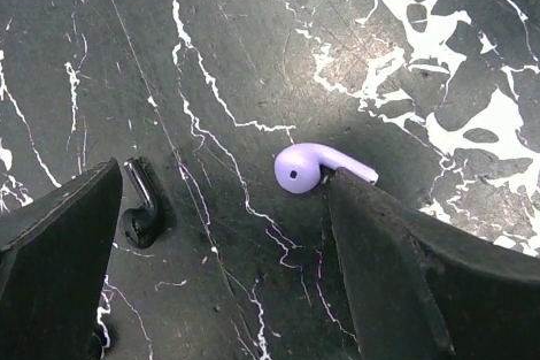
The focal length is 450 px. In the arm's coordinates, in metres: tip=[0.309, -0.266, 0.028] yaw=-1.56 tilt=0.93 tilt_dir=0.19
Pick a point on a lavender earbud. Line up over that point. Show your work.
Lavender earbud: at (299, 162)
Where the gripper would land: (231, 173)
Offset right in the picture ≈ 0.024 m
Offset up in the picture ≈ 0.005 m
Picture right, in the arm's axes = (cos(yaw), sin(yaw)) = (cos(-1.56), sin(-1.56)) = (0.011, -1.000)
Picture up, in the arm's axes = (-sin(yaw), cos(yaw)) = (1.000, 0.011)
Move = offset right × picture right + offset up × picture up = 0.024 × (0.011, -1.000) + 0.005 × (1.000, 0.011) = (0.005, -0.024) m
New position = tip + move = (0.309, -0.266) + (0.005, -0.024) = (0.314, -0.290) m
Distance to move = √(0.005² + (-0.024)²) = 0.025 m
Lined up before moving (within 0.02 m)? 0.025 ≥ 0.02, so no
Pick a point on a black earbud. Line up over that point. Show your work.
Black earbud: at (143, 222)
Where the gripper would land: (231, 173)
Offset right in the picture ≈ -0.030 m
Offset up in the picture ≈ -0.018 m
Picture right, in the arm's axes = (cos(yaw), sin(yaw)) = (cos(-1.56), sin(-1.56)) = (0.011, -1.000)
Picture up, in the arm's axes = (-sin(yaw), cos(yaw)) = (1.000, 0.011)
Move = offset right × picture right + offset up × picture up = -0.030 × (0.011, -1.000) + (-0.018) × (1.000, 0.011) = (-0.018, 0.030) m
New position = tip + move = (0.309, -0.266) + (-0.018, 0.030) = (0.291, -0.236) m
Distance to move = √((-0.018)² + 0.030²) = 0.035 m
Lined up before moving (within 0.02 m)? 0.035 ≥ 0.02, so no
